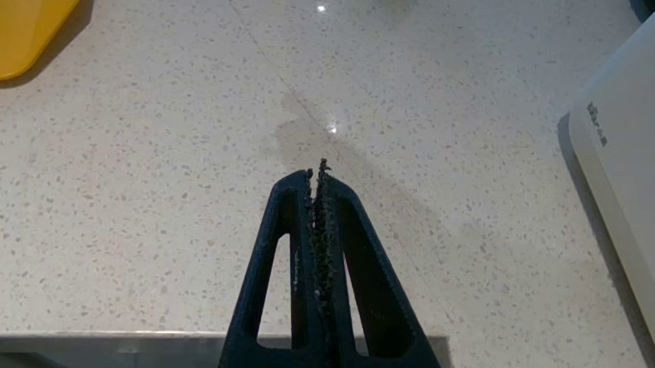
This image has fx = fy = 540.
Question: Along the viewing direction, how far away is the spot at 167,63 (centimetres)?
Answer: 41.0

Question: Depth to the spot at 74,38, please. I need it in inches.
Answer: 16.1

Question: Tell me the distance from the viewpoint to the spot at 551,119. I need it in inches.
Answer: 17.6

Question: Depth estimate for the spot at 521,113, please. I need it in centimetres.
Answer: 44.3

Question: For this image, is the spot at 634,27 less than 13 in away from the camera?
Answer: no

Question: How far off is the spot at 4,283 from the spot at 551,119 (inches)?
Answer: 16.0

